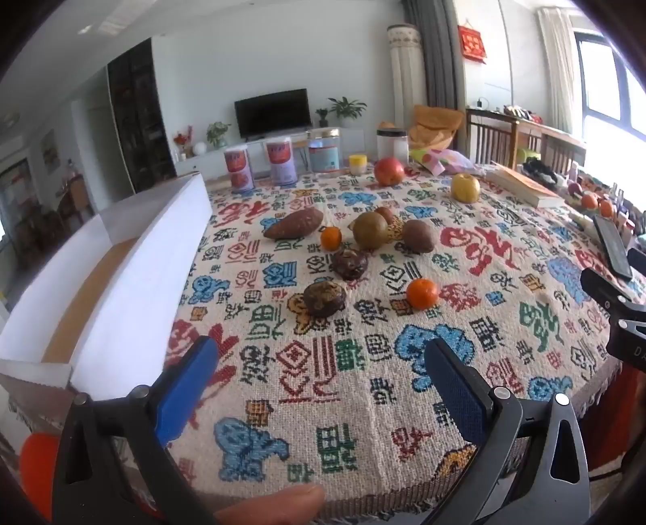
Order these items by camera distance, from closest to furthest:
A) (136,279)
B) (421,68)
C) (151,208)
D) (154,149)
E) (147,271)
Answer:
(136,279), (147,271), (151,208), (421,68), (154,149)

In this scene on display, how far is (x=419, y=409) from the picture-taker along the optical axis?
0.155 meters

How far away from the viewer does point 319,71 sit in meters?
2.257

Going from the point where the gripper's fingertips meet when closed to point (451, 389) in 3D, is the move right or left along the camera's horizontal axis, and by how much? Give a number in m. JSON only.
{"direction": "right", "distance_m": 0.051}

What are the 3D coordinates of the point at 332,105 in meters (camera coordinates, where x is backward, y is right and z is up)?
(-2.510, 0.151, 1.915)

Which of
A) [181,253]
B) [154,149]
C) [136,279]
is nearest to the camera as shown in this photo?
[136,279]

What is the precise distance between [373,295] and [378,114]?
306.6cm

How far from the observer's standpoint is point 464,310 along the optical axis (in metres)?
0.226

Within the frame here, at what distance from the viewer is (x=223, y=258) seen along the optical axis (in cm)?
36.0

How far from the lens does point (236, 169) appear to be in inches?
22.56

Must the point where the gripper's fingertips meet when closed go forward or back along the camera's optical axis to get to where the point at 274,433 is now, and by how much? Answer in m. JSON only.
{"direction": "forward", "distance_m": 0.024}

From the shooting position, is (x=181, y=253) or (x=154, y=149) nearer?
(x=181, y=253)

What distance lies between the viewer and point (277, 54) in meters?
2.094

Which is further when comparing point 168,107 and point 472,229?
point 168,107

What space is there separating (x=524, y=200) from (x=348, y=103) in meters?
2.682

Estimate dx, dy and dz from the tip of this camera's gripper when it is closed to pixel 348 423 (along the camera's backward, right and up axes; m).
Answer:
(-0.026, 0.021, -0.080)

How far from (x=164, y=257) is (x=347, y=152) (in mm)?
2854

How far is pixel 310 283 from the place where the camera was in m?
0.293

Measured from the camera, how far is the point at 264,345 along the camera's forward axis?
0.741 ft

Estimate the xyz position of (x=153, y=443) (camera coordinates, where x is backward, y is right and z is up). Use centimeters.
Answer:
(-4.1, -4.3, -4.5)

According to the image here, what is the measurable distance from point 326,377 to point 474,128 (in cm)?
263.7

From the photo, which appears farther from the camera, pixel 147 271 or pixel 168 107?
pixel 168 107

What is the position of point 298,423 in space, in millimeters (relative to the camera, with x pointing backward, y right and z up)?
(-161, -16, -117)

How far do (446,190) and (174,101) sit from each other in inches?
131.39

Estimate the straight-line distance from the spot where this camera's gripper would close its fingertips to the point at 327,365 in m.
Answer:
0.086

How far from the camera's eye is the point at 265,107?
2451 mm

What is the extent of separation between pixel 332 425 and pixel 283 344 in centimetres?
9.2
